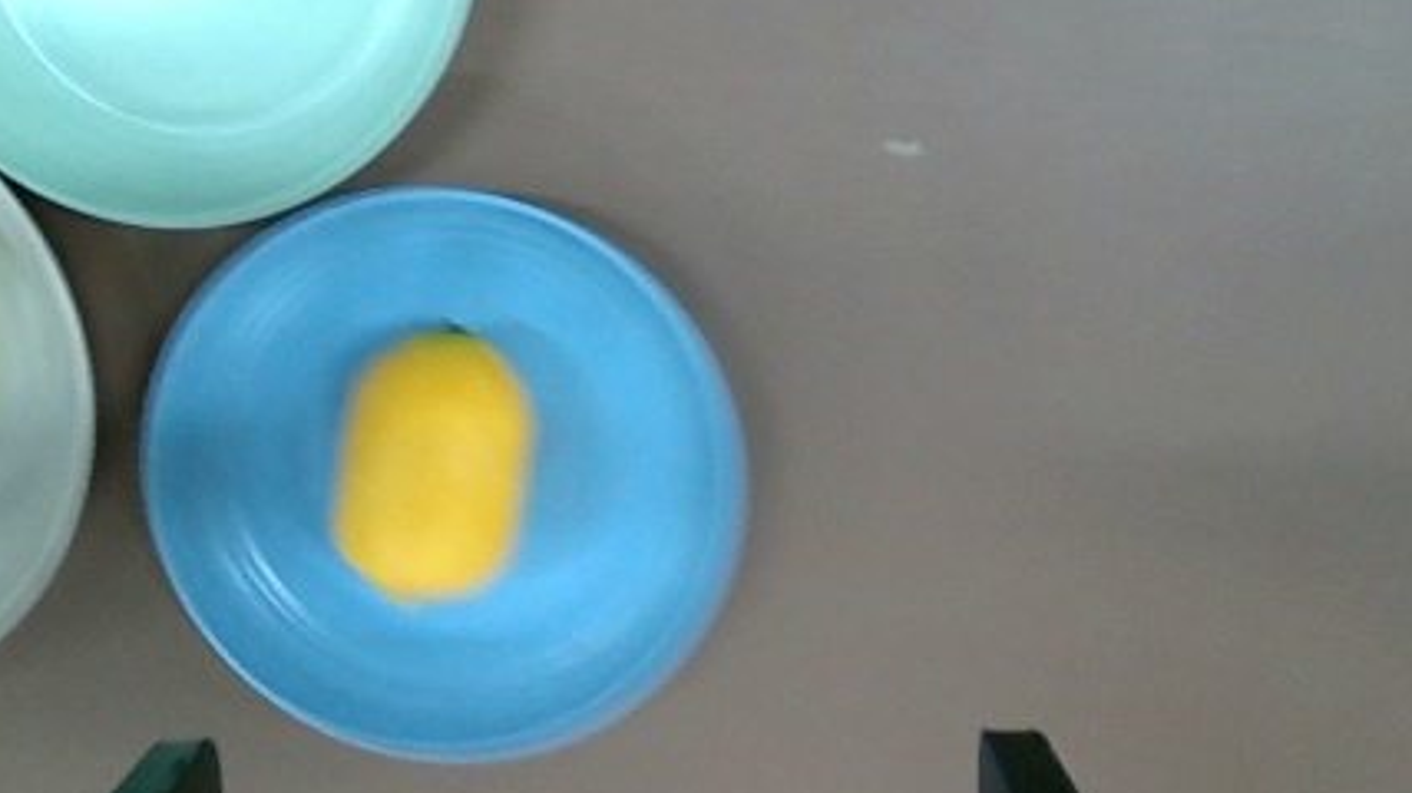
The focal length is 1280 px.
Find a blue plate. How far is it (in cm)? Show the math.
Position in the image: (514, 669)
Opposite edges: (143, 474), (745, 474)
Size in pixels = 745 - 143 = 602 px
Real size: about 20.0 cm
Distance from the camera = focal length * real size / size in pixels = 1280 * 20.0 / 602 = 42.5 cm
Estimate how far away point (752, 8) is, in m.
0.423
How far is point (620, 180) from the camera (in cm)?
43.3
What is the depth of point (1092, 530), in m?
0.451
